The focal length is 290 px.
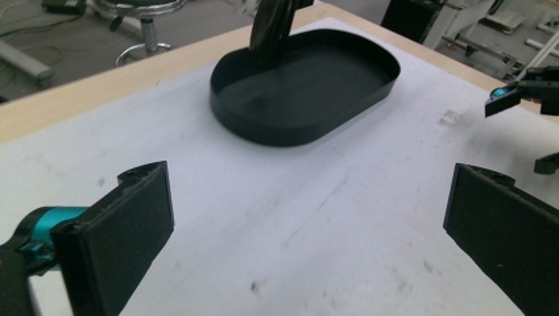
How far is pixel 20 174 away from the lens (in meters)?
0.234

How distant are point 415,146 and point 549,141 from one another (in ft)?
0.728

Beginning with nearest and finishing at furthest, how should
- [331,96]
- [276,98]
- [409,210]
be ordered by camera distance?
1. [409,210]
2. [276,98]
3. [331,96]

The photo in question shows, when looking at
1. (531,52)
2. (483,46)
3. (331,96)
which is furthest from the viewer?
(531,52)

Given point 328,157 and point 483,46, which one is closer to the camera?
point 328,157

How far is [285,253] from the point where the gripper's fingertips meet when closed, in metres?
0.131

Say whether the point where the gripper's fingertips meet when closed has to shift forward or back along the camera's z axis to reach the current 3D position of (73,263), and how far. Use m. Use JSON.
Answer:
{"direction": "back", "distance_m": 0.060}

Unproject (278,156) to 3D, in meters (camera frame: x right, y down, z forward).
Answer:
(-0.001, -0.002, 0.295)

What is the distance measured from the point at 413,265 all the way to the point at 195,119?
0.252 metres

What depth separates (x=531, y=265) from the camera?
0.213 feet

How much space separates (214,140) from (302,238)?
13.4 cm

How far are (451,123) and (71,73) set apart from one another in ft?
5.023

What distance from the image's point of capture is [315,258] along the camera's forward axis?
0.226 metres

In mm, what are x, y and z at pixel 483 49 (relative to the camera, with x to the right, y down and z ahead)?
(1514, -810, 2111)

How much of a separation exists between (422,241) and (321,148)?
13.2 centimetres

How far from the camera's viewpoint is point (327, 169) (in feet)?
0.961

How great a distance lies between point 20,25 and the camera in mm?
1482

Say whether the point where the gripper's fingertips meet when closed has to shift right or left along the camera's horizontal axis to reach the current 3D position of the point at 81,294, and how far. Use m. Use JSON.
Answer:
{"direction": "left", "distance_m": 0.048}

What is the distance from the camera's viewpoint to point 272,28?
354mm

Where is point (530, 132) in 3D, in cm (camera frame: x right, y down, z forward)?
(36.0, -3.7, 40.7)

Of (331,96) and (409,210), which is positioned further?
(331,96)

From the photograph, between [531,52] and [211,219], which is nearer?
[211,219]

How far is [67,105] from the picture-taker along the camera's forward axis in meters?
0.317

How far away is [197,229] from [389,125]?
26.4cm

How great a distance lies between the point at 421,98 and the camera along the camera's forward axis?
1.381 ft

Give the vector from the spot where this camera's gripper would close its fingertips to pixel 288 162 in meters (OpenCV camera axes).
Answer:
(-0.001, -0.003, 0.177)

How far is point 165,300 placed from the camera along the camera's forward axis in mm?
189
